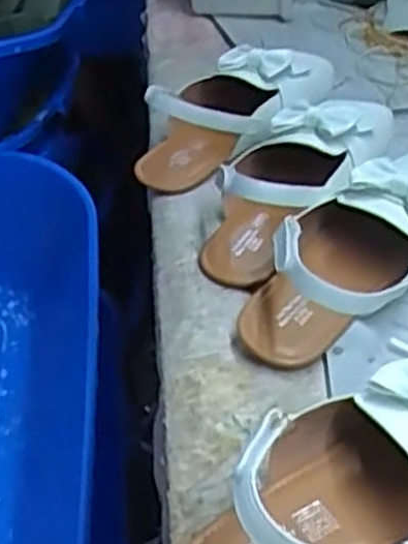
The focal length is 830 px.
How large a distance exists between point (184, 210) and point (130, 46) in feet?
2.221

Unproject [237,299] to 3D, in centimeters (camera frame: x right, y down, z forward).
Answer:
(2.1, 1.7, 53.6)

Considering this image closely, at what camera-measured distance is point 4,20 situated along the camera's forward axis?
3.062 feet

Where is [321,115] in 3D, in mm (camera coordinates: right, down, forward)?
(85, -112, 584)

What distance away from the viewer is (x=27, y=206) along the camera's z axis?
949mm

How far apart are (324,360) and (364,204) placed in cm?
10.3

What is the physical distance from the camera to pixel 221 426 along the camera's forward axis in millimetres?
460

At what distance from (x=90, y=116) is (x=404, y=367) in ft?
3.236

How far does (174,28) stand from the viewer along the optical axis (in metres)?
0.874

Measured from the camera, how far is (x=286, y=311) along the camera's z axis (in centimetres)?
50.9

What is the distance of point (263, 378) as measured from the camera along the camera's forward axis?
1.612 feet

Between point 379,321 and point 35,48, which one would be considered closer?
point 379,321

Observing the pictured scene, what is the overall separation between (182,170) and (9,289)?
15.58 inches

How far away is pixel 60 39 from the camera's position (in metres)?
0.941

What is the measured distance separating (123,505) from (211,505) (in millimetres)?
380

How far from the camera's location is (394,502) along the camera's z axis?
41.2cm

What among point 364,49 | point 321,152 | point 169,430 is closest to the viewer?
point 169,430

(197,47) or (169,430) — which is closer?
(169,430)

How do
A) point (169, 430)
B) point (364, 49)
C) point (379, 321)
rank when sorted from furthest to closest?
point (364, 49) → point (379, 321) → point (169, 430)

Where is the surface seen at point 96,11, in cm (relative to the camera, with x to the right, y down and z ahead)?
(-13.5, -32.5, 101.4)

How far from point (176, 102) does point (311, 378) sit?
24.2cm

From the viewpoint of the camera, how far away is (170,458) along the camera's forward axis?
1.471ft
